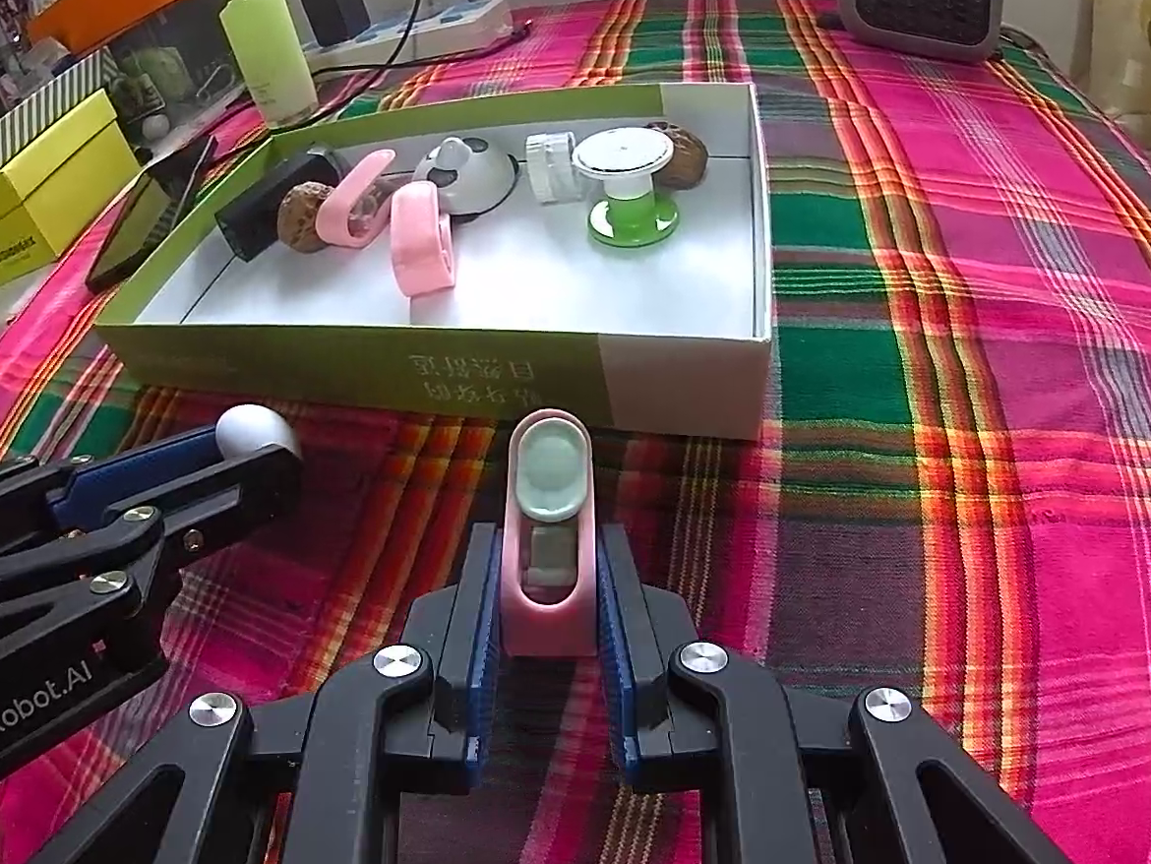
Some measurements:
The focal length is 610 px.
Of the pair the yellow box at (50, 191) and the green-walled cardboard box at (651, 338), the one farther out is the yellow box.
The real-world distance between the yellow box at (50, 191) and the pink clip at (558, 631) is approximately 21 inches.
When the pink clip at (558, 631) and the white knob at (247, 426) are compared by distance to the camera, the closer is the pink clip.
